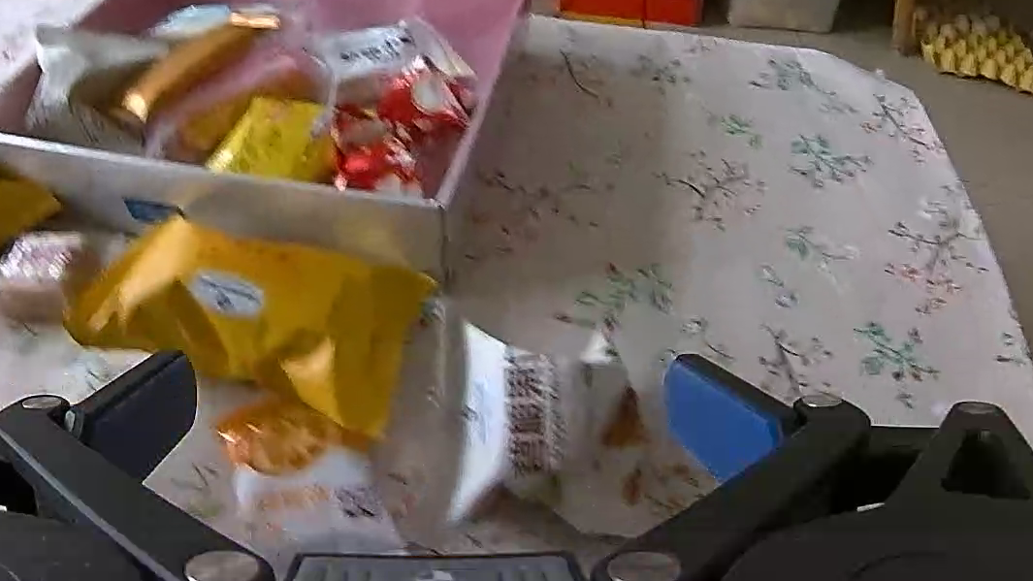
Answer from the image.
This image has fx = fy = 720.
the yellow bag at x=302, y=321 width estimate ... 49 mm
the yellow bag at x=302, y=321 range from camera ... 217 mm
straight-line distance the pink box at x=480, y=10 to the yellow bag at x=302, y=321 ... 239 mm
